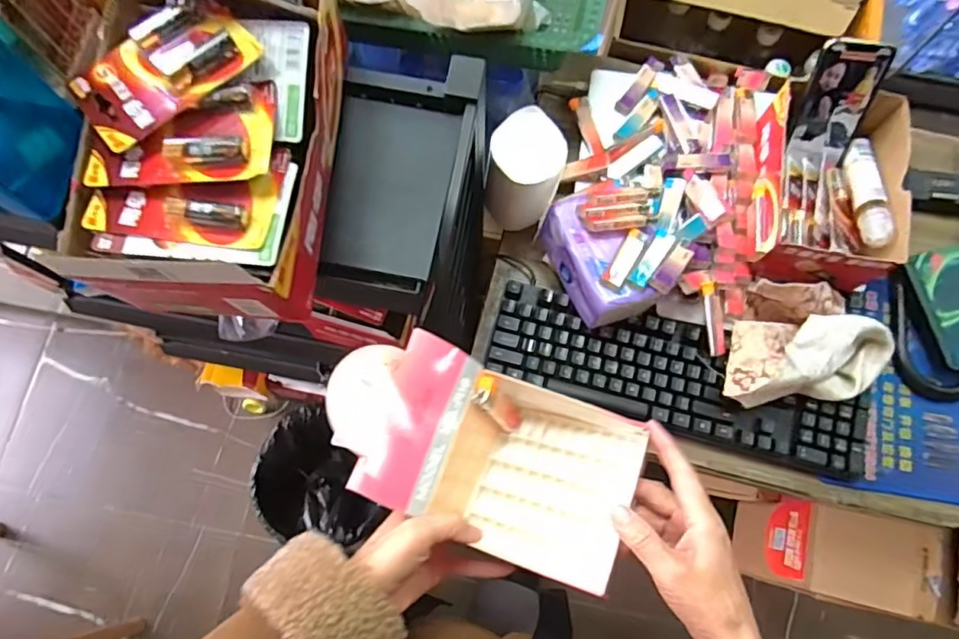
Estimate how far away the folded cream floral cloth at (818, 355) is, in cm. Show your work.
Opposite edges: (726, 365), (893, 354)
Real size ≈ 17.9 cm
Apparent size = √((893 - 726)² + (365 - 354)²) = 167 px
Focal length ≈ 570 px
Depth = focal length × real size / apparent size = 570 × 17.9 / 167 = 61.1 cm
